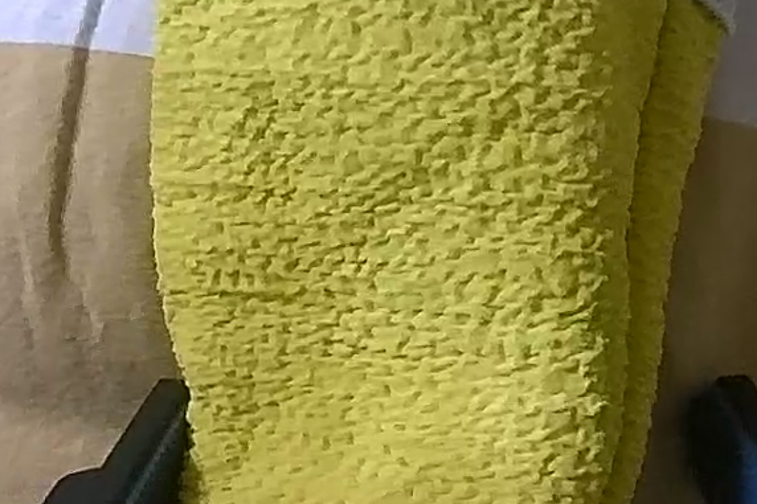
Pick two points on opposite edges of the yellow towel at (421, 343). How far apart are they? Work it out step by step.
Physical size ≈ 6.3 cm
Opposite edges: (168, 321), (655, 364)
Apparent size = √((655 - 168)² + (364 - 321)²) = 489 px
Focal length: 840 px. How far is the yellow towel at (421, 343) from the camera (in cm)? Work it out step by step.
Distance from the camera = focal length × physical size / apparent size = 840 × 6.3 / 489 = 10.8 cm
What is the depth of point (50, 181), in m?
0.14
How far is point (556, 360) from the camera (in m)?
0.09
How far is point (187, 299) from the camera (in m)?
0.10
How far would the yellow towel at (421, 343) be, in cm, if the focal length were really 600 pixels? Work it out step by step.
Distance from the camera = focal length × physical size / apparent size = 600 × 6.3 / 489 = 7.7 cm
